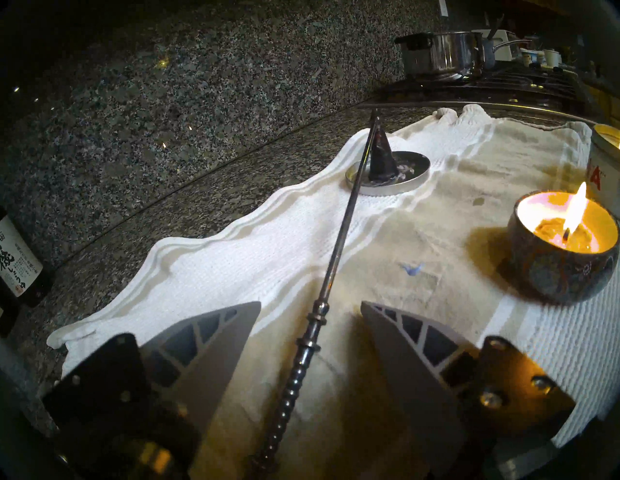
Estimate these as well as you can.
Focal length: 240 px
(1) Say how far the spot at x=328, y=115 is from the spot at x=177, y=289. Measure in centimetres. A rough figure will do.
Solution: Roughly 56 cm
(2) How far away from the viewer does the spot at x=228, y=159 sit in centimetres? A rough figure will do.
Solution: Roughly 46 cm
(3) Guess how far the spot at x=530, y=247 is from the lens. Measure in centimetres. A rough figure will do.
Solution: Roughly 9 cm
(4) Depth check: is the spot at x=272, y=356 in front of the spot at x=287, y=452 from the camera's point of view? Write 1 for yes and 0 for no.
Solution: 0
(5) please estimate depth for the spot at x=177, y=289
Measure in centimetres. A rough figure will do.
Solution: Roughly 17 cm
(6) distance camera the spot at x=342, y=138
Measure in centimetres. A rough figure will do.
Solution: Roughly 39 cm
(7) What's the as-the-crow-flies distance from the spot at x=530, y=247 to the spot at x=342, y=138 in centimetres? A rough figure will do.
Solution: Roughly 36 cm
